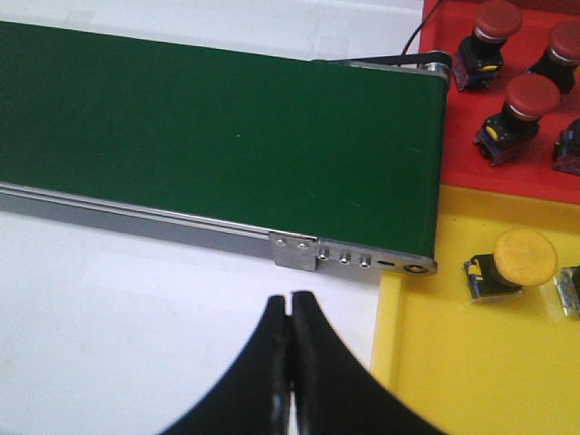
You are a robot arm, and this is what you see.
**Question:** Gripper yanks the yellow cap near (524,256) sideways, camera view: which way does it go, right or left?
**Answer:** left

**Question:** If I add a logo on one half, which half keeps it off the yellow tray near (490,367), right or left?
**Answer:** left

